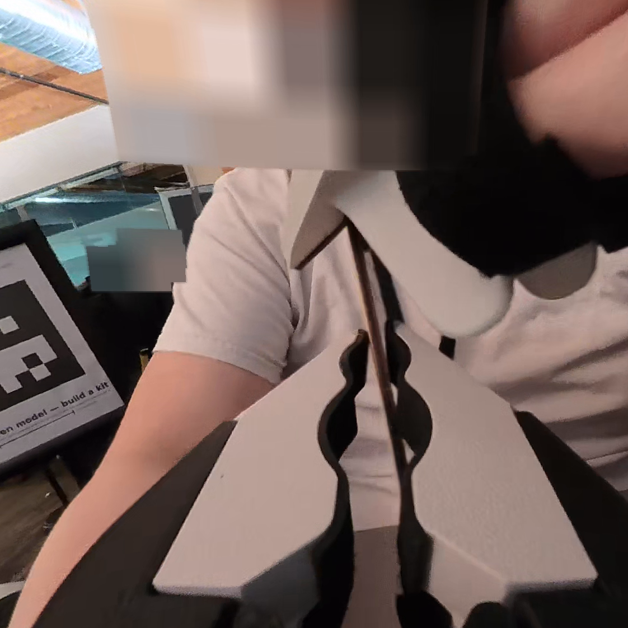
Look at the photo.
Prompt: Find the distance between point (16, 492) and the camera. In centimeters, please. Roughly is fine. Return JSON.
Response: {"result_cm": 275}

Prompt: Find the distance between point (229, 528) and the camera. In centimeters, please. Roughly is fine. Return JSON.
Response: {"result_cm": 7}

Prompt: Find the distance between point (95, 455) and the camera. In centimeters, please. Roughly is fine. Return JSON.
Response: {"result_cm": 77}

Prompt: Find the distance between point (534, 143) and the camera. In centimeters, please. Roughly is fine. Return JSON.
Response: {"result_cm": 6}

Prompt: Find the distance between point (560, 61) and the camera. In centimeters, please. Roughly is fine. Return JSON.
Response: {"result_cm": 6}

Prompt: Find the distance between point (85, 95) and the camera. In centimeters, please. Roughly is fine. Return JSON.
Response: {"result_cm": 563}

